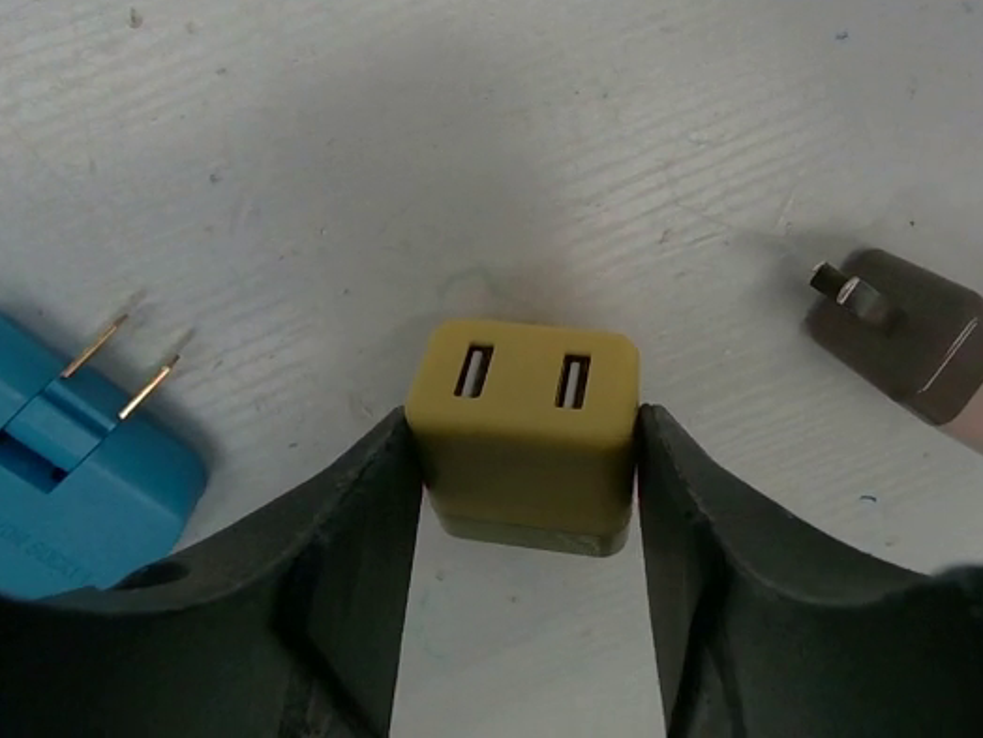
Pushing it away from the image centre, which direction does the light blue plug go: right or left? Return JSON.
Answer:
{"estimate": "left"}
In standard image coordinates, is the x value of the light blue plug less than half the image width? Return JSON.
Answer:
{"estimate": "yes"}
